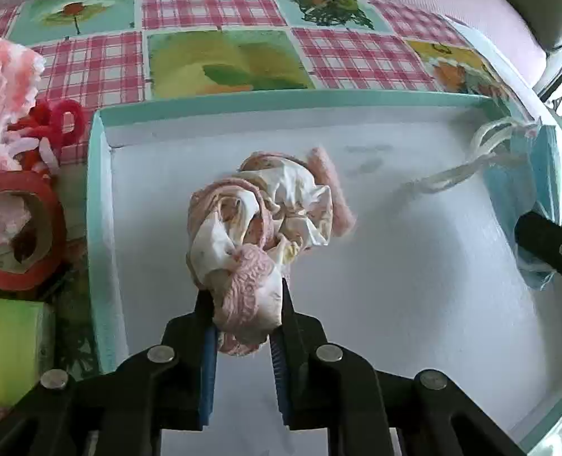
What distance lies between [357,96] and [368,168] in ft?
0.14

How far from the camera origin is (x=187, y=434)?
0.12 metres

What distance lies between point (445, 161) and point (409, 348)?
5.24 inches

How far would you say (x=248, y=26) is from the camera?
0.797 ft

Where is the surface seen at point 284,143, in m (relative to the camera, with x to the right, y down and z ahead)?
(0.003, -0.048, 0.192)

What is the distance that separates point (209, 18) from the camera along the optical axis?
23.7cm

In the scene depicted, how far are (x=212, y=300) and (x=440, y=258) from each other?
14.3cm

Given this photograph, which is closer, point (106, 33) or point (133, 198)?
point (133, 198)

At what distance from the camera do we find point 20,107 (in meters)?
0.14

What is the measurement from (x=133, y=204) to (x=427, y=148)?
19.3cm

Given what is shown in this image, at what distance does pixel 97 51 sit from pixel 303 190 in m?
0.19

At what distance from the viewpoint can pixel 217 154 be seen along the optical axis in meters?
0.18

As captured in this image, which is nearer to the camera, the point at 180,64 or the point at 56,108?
the point at 56,108

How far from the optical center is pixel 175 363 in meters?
0.07

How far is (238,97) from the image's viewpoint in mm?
167

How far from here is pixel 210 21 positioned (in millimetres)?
235

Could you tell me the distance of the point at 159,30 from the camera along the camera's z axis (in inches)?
8.59

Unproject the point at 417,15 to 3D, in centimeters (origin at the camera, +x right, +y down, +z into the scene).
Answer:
(17.3, -24.8, 33.3)

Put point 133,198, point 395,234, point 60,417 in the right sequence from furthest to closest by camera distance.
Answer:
point 395,234, point 133,198, point 60,417

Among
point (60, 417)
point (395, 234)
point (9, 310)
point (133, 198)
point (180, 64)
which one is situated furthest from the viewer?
point (180, 64)

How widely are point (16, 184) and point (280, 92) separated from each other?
13.8 centimetres

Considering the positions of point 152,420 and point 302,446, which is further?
point 302,446

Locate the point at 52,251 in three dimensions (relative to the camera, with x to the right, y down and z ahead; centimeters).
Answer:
(-10.0, 1.2, 12.8)
